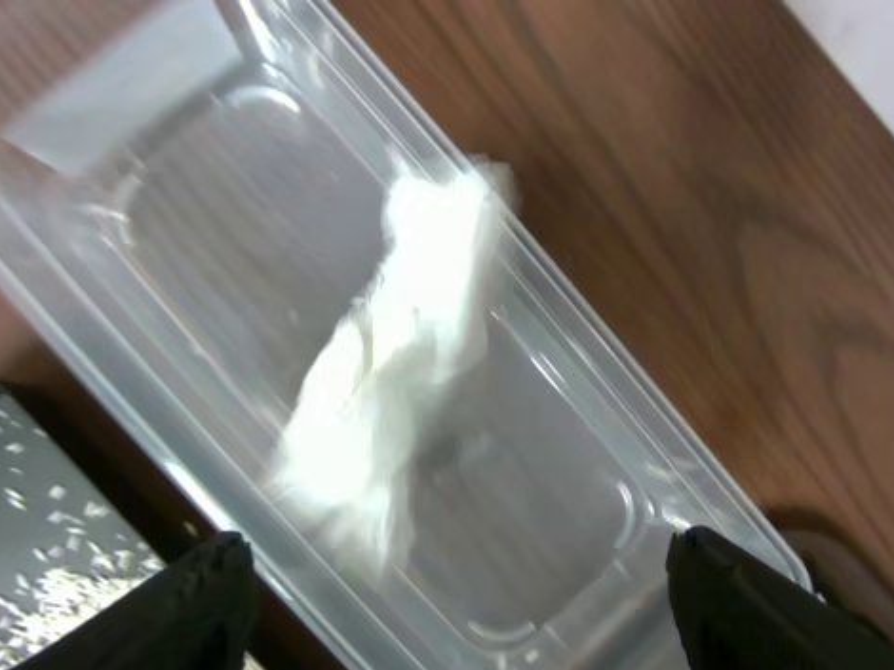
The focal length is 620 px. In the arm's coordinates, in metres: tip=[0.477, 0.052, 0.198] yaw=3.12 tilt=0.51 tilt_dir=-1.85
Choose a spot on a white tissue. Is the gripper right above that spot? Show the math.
White tissue: at (404, 349)
Spot straight below the gripper: (394, 430)
Error right in the picture ≈ 0.004 m
Error up in the picture ≈ 0.038 m
Picture right, in the arm's axes = (cos(yaw), sin(yaw)) = (cos(3.12), sin(3.12)) = (-1.000, 0.022)
Picture up, in the arm's axes = (-sin(yaw), cos(yaw)) = (-0.022, -1.000)
Move = error right × picture right + error up × picture up = 0.004 × (-1.000, 0.022) + 0.038 × (-0.022, -1.000) = (-0.005, -0.038) m
Goal = tip + move = (0.477, 0.052) + (-0.005, -0.038) = (0.472, 0.014) m
Distance to move = √((-0.005)² + (-0.038)²) = 0.038 m
Lined up (within 0.02 m)? 0.038 ≥ 0.02, so no
